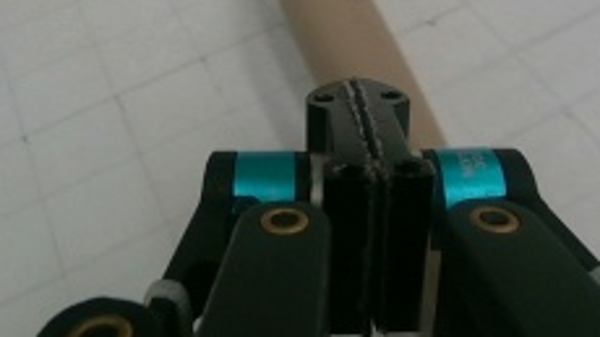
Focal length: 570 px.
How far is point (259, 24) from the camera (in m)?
0.154
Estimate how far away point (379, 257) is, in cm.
7.5
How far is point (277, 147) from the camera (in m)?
0.133
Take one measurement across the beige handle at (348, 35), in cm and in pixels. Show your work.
True size ≈ 1.9 cm
Edge pixels: (307, 57), (381, 19)
Apparent size = √((381 − 307)² + (57 − 19)²) = 83 px
